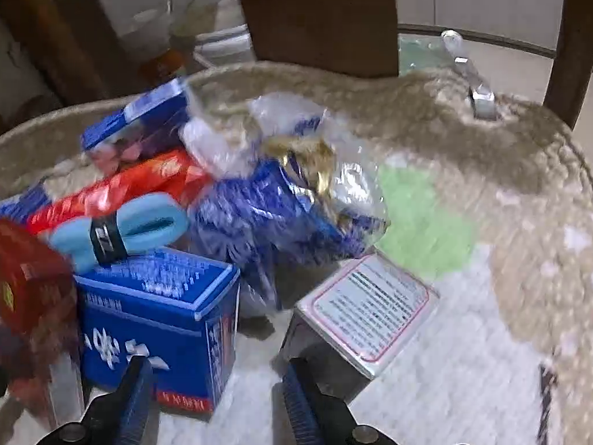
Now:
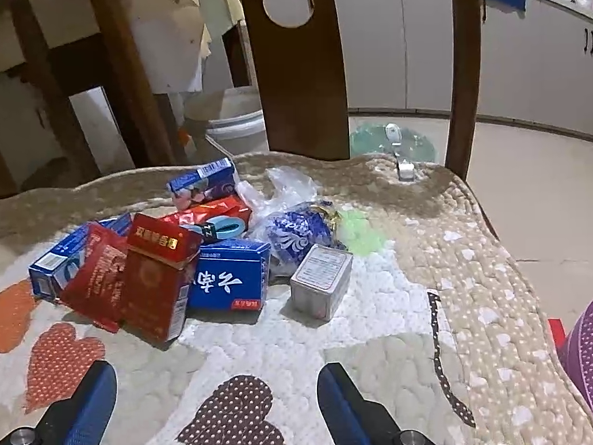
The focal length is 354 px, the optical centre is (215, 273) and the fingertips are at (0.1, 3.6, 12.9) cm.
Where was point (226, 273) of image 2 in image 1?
[136, 343]
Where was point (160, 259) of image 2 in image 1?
[1, 319]
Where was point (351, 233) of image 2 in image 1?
[407, 217]
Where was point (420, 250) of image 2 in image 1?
[533, 268]
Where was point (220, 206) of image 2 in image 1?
[159, 171]
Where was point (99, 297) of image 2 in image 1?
out of view
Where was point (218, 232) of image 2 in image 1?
[130, 240]
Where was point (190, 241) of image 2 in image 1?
[38, 289]
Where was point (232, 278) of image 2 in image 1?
[148, 354]
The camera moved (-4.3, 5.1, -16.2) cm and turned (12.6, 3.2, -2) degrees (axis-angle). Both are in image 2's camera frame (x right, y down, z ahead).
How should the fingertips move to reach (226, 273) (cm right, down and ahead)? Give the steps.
In image 1: (136, 343)
Lens distortion: small
Without the rotation = (136, 343) rotated by (-12.6, -3.2, 2) degrees = (104, 427)
Parallax in y = 427 - 273 = 154 px
Pixels from centre = 427 - 273 = 154 px
Depth = (focal length * move down - pixels from centre * move ahead) / parallax = (354 * 5.1 - 154 * (-16.2)) / 154 = (1805.4 - (-2494.8)) / 154 = 4300.2 / 154 = 27.9 cm
Right of the camera = (x - centre x) * depth / focal length = (226 - 215) * 27.9 / 354 = 0.9 cm
Down from the camera = (y - centre y) * depth / focal length = (273 - 273) * 27.9 / 354 = 0.0 cm
Offset = (right, down, depth) - fingertips = (0.9, 0.0, 27.9) - (0.1, 3.6, 12.9) = (0.8, -3.6, 15.0) cm
Between the fingers? no
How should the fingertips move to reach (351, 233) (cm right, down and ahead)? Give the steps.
In image 1: (407, 217)
Lens distortion: large, but it has little effect on this depth
Without the rotation = (407, 217) rotated by (-12.6, -3.2, 2) degrees = (381, 302)
Parallax in y = 302 - 233 = 69 px
Pixels from centre = 302 - 273 = 29 px
Depth = (focal length * move down - pixels from centre * move ahead) / parallax = (354 * 5.1 - 29 * (-16.2)) / 69 = (1805.4 - (-469.8)) / 69 = 2275.2 / 69 = 33.0 cm
Right of the camera ≈ 13.4 cm
Down from the camera ≈ -3.9 cm
Offset = (right, down, depth) - fingertips = (13.4, -3.9, 33.0) - (0.1, 3.6, 12.9) = (13.3, -7.5, 20.1) cm
Between the fingers? no
